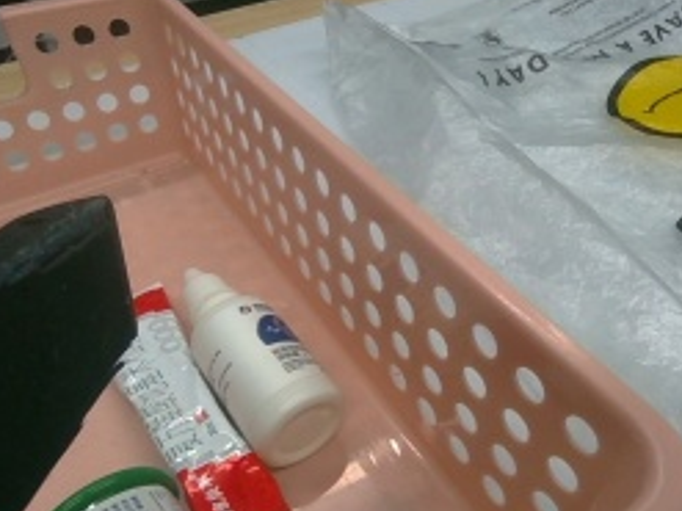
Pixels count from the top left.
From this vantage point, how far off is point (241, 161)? 24.6 cm.
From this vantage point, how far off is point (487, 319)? 13.5 cm.
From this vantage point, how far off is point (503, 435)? 14.5 cm.
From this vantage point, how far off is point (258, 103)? 20.9 cm.
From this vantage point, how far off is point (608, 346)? 21.9 cm.
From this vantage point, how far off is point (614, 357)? 21.5 cm.
